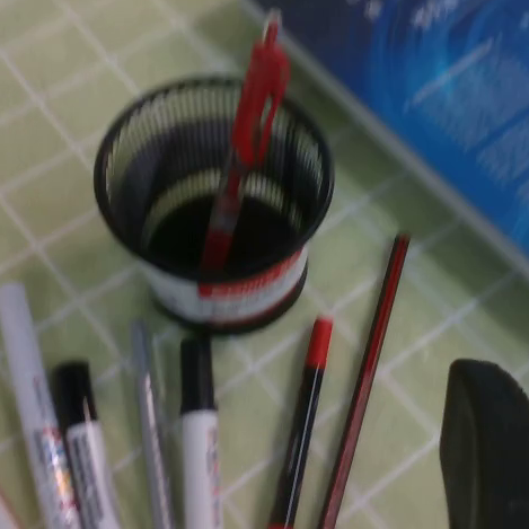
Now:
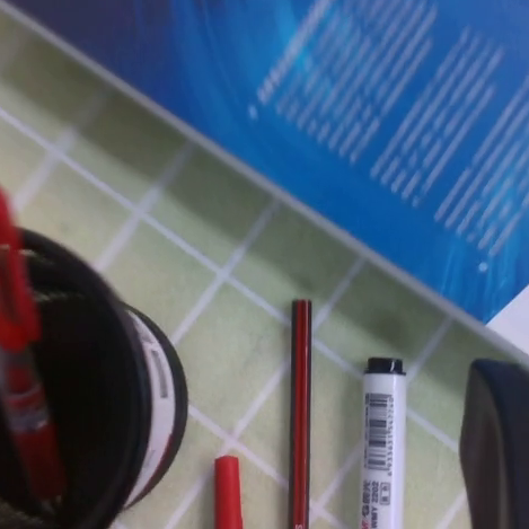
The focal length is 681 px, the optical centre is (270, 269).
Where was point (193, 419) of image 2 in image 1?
[305, 292]
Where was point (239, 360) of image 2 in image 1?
[349, 266]
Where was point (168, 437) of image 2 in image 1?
[301, 279]
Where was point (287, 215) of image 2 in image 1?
[407, 186]
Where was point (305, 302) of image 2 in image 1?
[405, 237]
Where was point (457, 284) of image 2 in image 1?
[519, 237]
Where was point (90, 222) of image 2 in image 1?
hidden
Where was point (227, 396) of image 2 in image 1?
[335, 286]
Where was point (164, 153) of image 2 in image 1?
[335, 126]
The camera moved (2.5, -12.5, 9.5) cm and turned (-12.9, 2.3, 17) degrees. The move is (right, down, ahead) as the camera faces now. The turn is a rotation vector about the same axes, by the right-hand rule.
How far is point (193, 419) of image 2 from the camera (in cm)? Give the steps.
In image 1: (305, 292)
Lens distortion: small
Without the rotation = (305, 292) rotated by (12.9, -2.3, -17) degrees = (261, 132)
Parallax in y = 132 - 419 = -287 px
Pixels from centre = 132 - 269 = -137 px
Depth = (focal length * move down - pixels from centre * move ahead) / parallax = (681 * (-12.5) - (-137) * 9.5) / (-287) = (-8512.5 - (-1301.5)) / (-287) = -7211 / (-287) = 25.1 cm
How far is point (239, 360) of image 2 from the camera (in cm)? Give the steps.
In image 1: (349, 266)
Lens distortion: small
Without the rotation = (349, 266) rotated by (12.9, -2.3, -17) degrees = (296, 93)
Parallax in y = 93 - 360 = -267 px
Pixels from centre = 93 - 269 = -176 px
Depth = (focal length * move down - pixels from centre * move ahead) / parallax = (681 * (-12.5) - (-176) * 9.5) / (-267) = (-8512.5 - (-1672)) / (-267) = -6840.5 / (-267) = 25.6 cm
